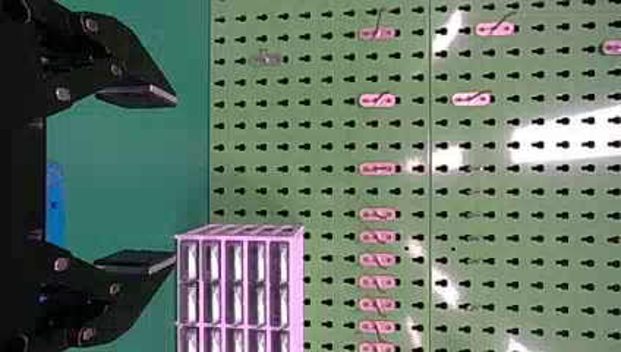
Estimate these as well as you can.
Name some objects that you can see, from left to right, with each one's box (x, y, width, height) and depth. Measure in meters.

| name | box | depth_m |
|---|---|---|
| blue plastic object | [45, 161, 21, 87] | 0.222 |
| pink drawer cabinet | [176, 224, 129, 128] | 0.561 |
| pink pegboard hook | [359, 92, 38, 17] | 0.686 |
| pink pegboard hook | [359, 163, 39, 13] | 0.699 |
| pink pegboard hook | [359, 208, 39, 13] | 0.700 |
| pink pegboard hook | [359, 28, 38, 13] | 0.694 |
| pink pegboard hook | [359, 320, 39, 14] | 0.696 |
| pink pegboard hook | [359, 276, 39, 14] | 0.696 |
| pink pegboard hook | [359, 298, 39, 16] | 0.689 |
| pink pegboard hook | [360, 229, 37, 14] | 0.693 |
| pink pegboard hook | [360, 254, 38, 14] | 0.693 |
| pink pegboard hook | [453, 91, 41, 15] | 0.668 |
| pink pegboard hook | [476, 22, 40, 15] | 0.668 |

